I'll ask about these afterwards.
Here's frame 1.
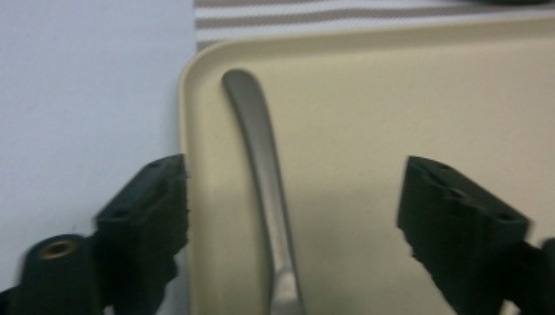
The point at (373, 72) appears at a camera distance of 187 mm.
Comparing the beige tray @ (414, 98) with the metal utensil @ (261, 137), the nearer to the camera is the metal utensil.
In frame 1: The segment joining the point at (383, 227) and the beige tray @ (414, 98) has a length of 78 mm.
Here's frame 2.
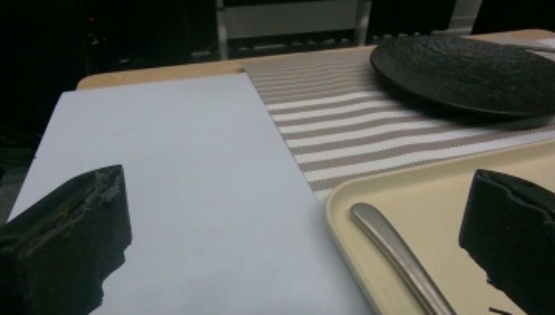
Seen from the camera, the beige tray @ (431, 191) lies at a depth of 243 mm.
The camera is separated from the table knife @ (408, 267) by 185 mm.
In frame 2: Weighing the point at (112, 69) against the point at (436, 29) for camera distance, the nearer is the point at (112, 69).
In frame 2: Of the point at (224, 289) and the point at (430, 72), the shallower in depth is the point at (224, 289).
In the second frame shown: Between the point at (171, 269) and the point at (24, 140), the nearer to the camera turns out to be the point at (171, 269).
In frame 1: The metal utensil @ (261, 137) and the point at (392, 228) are 66 mm apart.
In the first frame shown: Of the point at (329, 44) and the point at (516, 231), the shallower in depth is the point at (516, 231).
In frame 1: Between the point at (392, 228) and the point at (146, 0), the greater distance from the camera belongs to the point at (146, 0).
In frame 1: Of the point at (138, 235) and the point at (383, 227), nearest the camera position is the point at (138, 235).
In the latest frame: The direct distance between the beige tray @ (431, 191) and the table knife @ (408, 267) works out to 77 mm.
